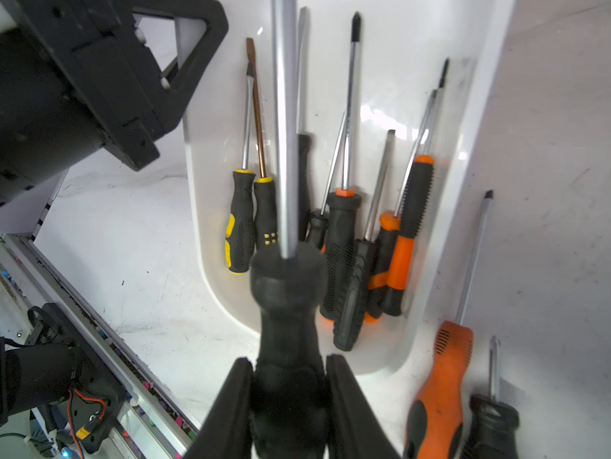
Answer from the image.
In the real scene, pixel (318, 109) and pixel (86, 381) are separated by 39.3cm, point to point.
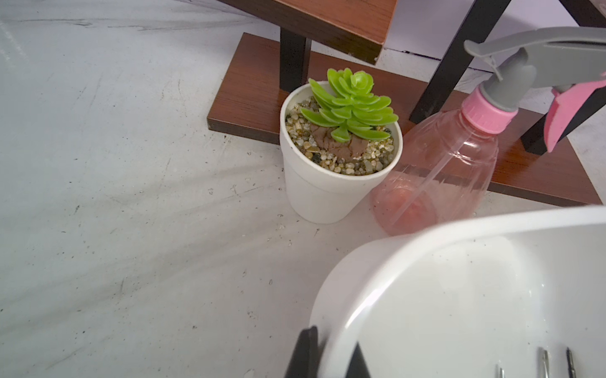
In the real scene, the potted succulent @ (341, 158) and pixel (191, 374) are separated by 16.4cm, point to point.
